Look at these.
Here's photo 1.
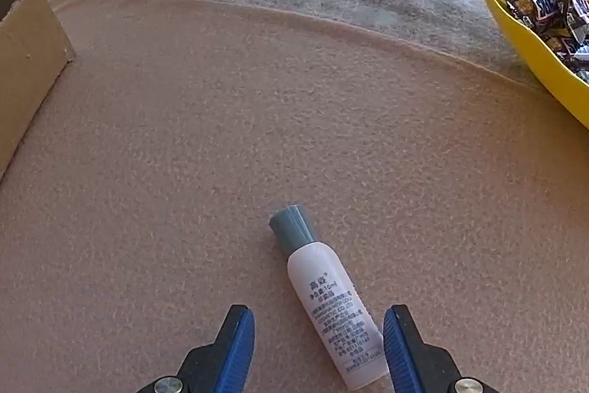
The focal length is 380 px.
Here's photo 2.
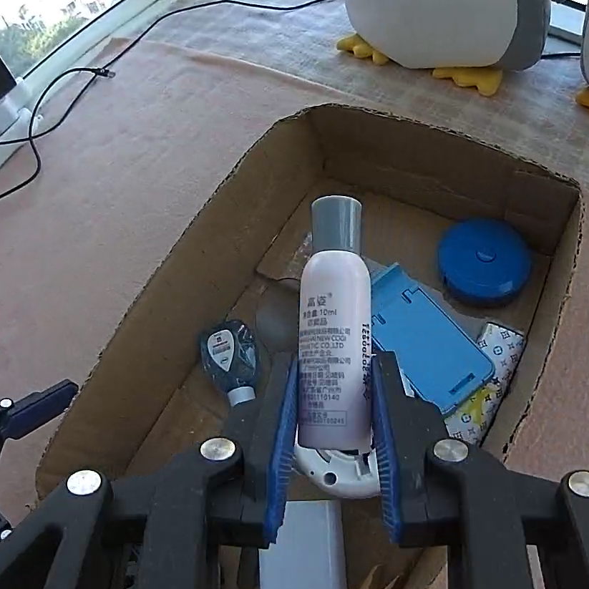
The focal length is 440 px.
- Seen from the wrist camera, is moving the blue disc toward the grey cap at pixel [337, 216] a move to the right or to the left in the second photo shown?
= left
